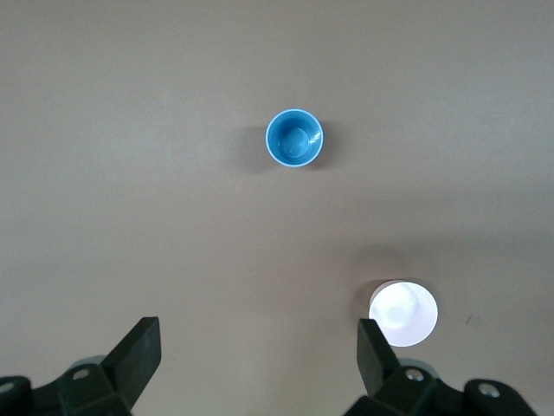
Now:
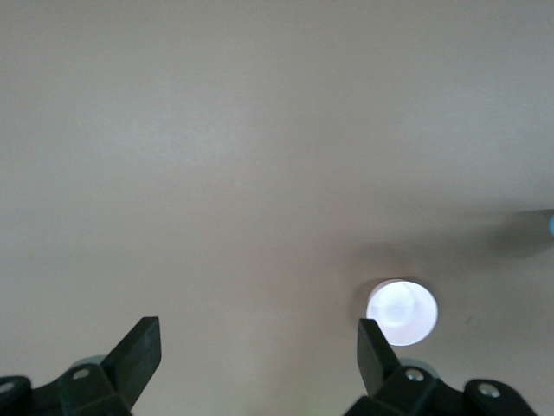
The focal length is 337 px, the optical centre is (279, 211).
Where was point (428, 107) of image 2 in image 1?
[425, 109]
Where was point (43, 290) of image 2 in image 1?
[43, 297]
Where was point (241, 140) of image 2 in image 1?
[241, 144]
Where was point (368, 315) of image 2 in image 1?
[369, 317]
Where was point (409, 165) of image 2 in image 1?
[407, 168]
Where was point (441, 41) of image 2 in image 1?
[437, 45]
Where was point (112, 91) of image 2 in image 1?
[112, 96]
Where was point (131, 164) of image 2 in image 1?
[131, 169]
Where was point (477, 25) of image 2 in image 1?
[472, 29]
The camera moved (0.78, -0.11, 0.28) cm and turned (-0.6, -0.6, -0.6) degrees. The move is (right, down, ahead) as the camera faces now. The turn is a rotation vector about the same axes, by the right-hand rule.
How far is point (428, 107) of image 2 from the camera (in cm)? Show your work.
Same point in image 1: (425, 109)
Lens distortion: small
Without the rotation = (425, 109) rotated by (0.6, 0.6, 0.6) degrees = (431, 106)
Disparity in x = 431 - 428 = 3 px, too small to triangulate
Depth ~ 55.9 cm
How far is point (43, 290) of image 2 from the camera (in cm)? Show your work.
Same point in image 1: (43, 297)
Lens distortion: small
Without the rotation = (43, 297) rotated by (0.6, 0.6, 0.6) degrees = (48, 290)
Disparity in x = 48 - 43 = 5 px, too small to triangulate
Depth ~ 64.4 cm
